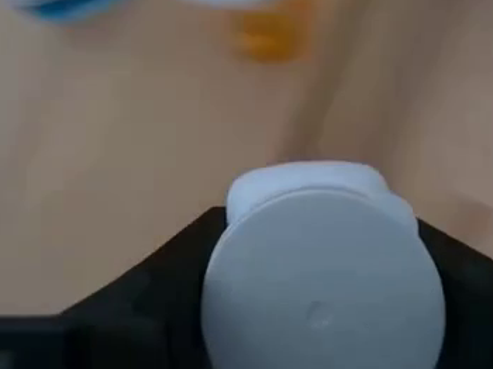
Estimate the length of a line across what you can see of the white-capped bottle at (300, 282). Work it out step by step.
Actual size ≈ 3.7 cm
Endpoints: (203, 282), (441, 282)
Size in pixels = 441 − 203 = 238 px
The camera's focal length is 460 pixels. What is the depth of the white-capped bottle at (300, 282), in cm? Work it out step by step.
Distance from the camera = focal length × actual size ÷ size in pixels = 460 × 3.7 ÷ 238 = 7.2 cm
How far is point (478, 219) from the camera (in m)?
0.211
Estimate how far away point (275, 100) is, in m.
0.189
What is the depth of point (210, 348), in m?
0.071
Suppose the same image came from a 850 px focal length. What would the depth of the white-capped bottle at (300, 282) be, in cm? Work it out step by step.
Distance from the camera = focal length × actual size ÷ size in pixels = 850 × 3.7 ÷ 238 = 13.2 cm
